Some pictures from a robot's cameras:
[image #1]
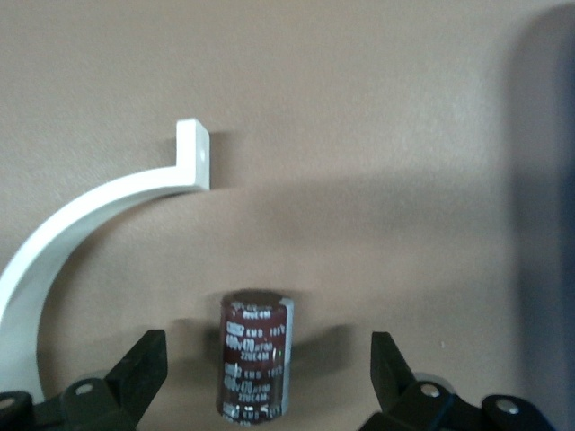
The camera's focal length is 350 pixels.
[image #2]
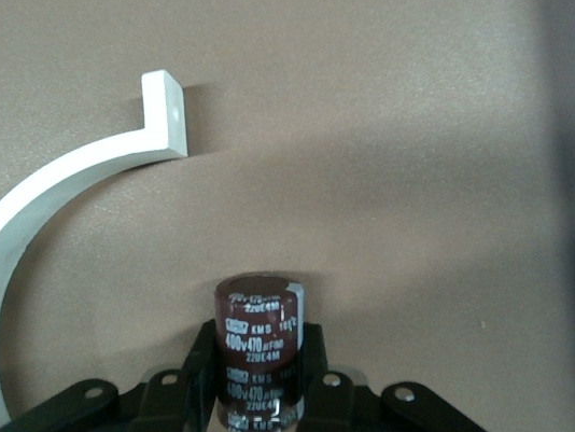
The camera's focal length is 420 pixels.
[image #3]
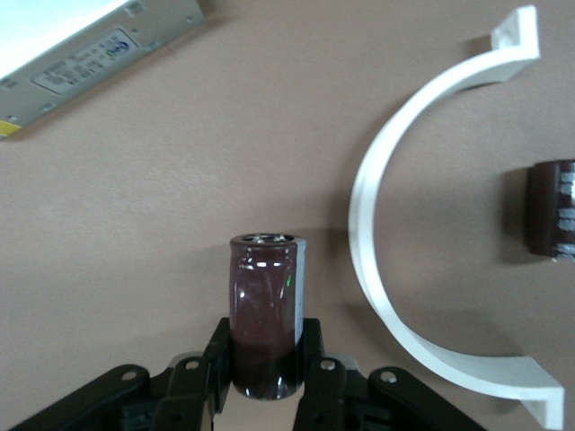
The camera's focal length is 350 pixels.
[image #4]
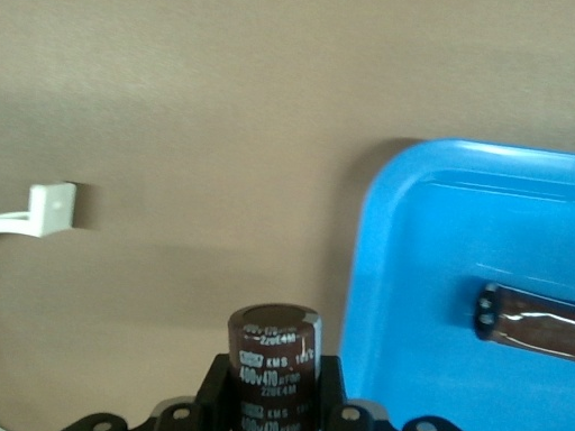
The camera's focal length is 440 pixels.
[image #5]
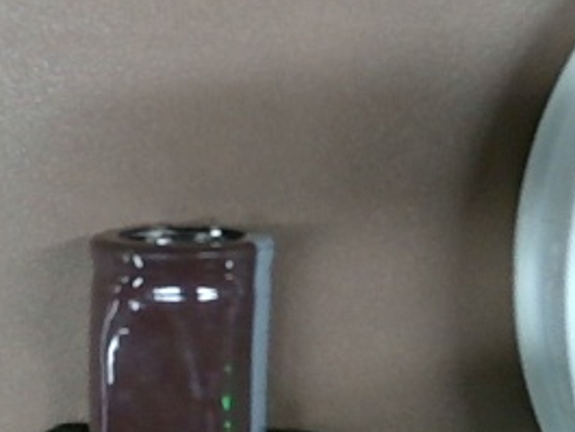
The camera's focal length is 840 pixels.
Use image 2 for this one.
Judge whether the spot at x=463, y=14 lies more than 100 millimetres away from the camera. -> yes
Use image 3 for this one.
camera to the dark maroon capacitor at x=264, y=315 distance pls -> I'd say 130 millimetres.
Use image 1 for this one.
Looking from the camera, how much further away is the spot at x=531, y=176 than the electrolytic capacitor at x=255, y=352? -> I'd say 30 millimetres.
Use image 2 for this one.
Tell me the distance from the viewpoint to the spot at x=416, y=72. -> Looks like 154 millimetres.
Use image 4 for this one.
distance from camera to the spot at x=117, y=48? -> It's roughly 217 millimetres from the lens.
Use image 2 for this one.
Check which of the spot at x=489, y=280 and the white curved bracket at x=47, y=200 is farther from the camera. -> It's the spot at x=489, y=280.
